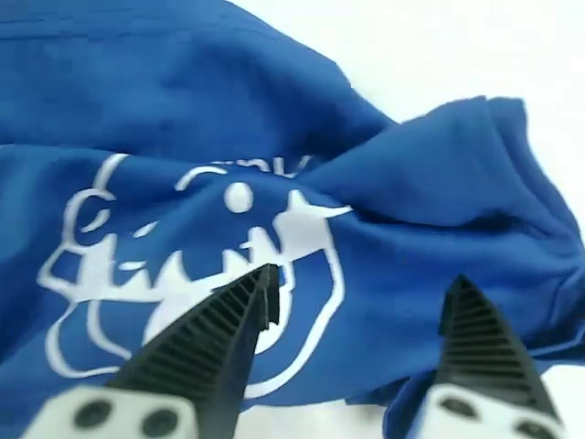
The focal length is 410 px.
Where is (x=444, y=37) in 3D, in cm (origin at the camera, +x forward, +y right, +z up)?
(16.8, 5.7, 7.4)

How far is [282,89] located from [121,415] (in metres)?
0.127

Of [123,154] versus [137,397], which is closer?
[137,397]

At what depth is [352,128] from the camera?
166mm

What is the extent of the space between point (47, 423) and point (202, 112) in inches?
5.01

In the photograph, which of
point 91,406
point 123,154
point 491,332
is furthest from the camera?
point 123,154

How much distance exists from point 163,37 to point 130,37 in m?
0.014

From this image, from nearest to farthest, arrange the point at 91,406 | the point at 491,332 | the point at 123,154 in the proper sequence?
the point at 91,406, the point at 491,332, the point at 123,154

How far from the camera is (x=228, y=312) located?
10.8 centimetres

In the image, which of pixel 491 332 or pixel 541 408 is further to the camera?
pixel 491 332

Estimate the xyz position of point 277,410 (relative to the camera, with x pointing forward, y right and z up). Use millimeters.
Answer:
(208, -13, -96)

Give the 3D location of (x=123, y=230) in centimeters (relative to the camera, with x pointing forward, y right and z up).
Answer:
(17.4, -7.5, -0.5)

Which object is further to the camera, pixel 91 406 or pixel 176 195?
pixel 176 195

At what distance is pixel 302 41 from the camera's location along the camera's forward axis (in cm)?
17.0

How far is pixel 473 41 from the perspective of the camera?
0.168 metres

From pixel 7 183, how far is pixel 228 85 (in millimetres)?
95

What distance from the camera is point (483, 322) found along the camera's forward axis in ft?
0.340

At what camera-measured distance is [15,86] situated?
0.573 ft

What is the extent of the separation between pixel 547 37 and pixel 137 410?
7.52 inches

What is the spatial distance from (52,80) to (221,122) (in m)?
0.072

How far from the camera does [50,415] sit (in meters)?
0.071

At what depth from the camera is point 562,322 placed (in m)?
0.171

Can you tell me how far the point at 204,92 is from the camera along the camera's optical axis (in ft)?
0.555
